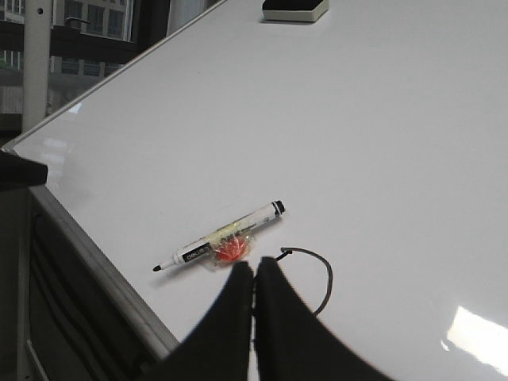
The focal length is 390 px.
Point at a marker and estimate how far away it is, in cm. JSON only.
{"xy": [203, 246], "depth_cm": 36.8}
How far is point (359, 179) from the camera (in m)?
0.40
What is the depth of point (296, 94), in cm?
53.7
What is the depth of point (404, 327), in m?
0.29
